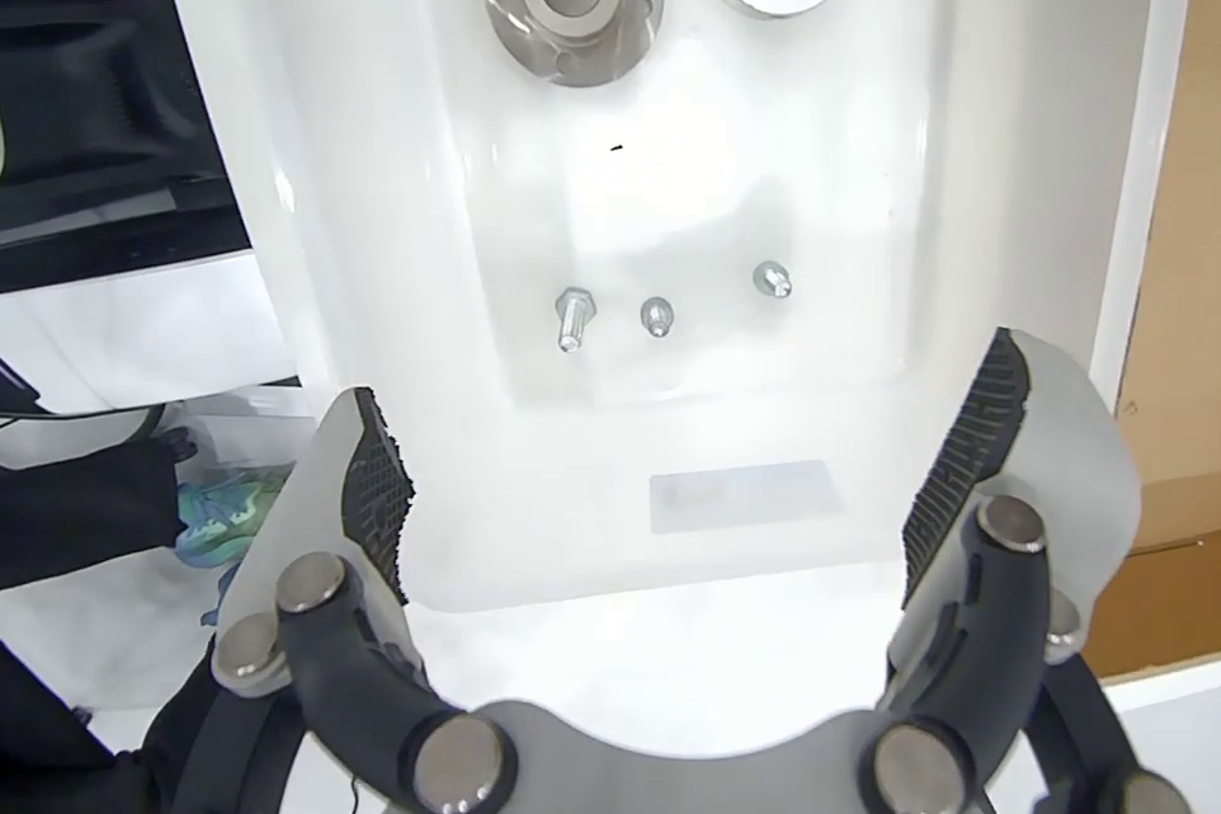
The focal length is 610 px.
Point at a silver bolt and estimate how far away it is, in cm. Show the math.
Location: (576, 305)
Edges: (576, 288), (576, 351)
Apparent span = 351 - 288 = 63 px
Actual span: about 2.4 cm
Depth = focal length * actual span / apparent span = 610 * 2.4 / 63 = 23.2 cm
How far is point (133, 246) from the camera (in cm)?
56.5
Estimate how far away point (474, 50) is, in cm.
20.1
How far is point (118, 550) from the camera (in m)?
0.80
